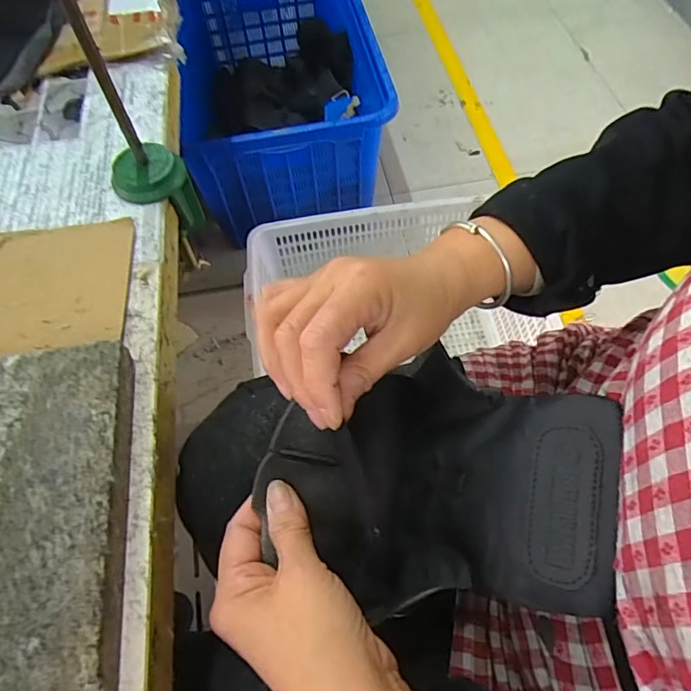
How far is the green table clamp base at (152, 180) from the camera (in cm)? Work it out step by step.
Opposite edges: (111, 173), (205, 217)
Actual span ~ 9.4 cm
Span in pixels = sqrt((205 - 111)**2 + (217 - 173)**2) = 104 px
Focal length ~ 490 px
Depth = focal length * actual span / span in pixels = 490 * 9.4 / 104 = 44.3 cm
